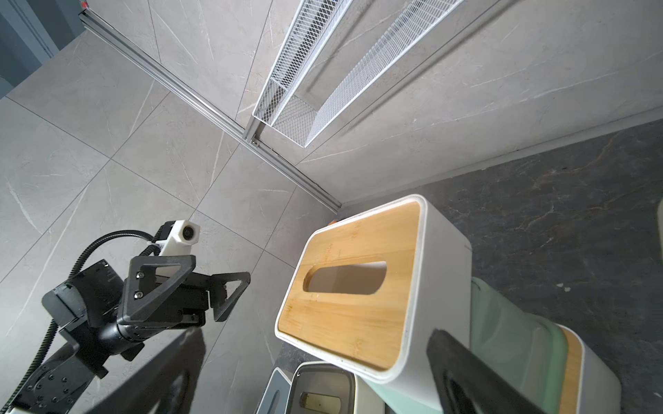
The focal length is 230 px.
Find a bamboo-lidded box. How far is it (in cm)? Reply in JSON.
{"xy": [385, 253], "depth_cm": 17.8}
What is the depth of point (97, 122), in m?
0.640
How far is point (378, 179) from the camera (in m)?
0.696
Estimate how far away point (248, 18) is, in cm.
45.6
